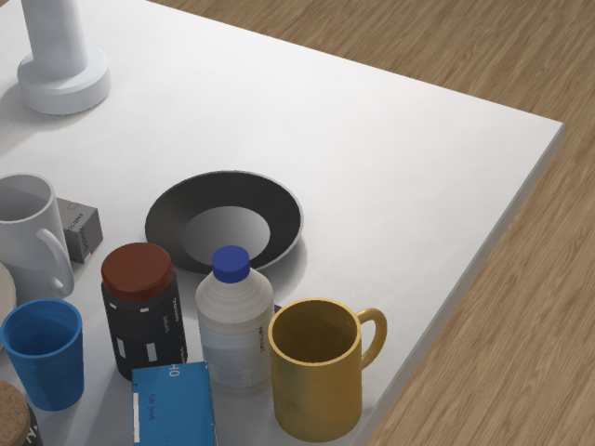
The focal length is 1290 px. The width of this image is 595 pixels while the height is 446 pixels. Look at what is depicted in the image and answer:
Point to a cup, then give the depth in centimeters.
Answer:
[43,335], 109.5 centimeters

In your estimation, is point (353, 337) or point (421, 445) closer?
point (353, 337)

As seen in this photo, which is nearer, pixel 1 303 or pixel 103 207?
pixel 1 303

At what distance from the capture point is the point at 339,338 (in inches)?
41.80

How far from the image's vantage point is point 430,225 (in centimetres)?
123.9

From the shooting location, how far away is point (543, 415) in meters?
1.862

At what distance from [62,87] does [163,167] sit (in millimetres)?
150

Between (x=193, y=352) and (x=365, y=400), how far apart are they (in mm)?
159

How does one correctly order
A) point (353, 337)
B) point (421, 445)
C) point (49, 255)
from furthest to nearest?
point (421, 445)
point (49, 255)
point (353, 337)

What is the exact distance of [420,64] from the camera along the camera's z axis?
98.86 inches

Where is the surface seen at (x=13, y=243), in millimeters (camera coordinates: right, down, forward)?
(-246, 18, 1121)

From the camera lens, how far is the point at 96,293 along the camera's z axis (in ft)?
3.902

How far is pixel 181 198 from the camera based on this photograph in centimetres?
125.9

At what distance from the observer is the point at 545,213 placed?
2.181m

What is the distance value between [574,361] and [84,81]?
923 mm

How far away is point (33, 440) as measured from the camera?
3.101 feet

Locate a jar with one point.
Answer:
(142, 308)

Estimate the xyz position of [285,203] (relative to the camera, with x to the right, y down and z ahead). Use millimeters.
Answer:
(-11, -19, 1245)

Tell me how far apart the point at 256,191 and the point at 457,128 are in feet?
0.765
